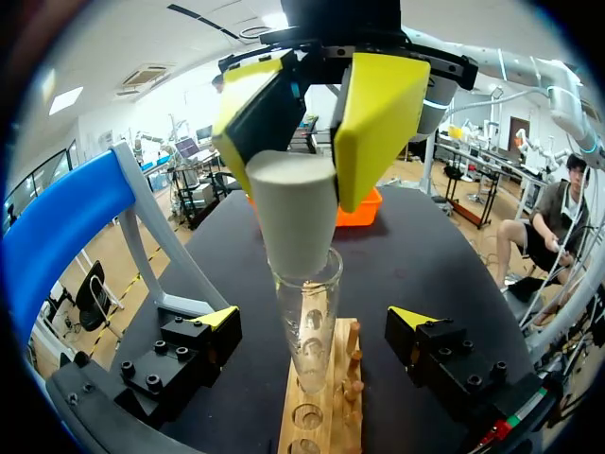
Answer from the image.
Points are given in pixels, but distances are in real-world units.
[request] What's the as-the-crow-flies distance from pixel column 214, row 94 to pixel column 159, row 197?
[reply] Approx. 3.195 m.
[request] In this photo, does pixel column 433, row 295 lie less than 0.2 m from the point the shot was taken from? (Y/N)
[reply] N.
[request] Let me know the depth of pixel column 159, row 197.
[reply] Approx. 3.138 m.
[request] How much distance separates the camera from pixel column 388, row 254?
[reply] Approx. 0.368 m.
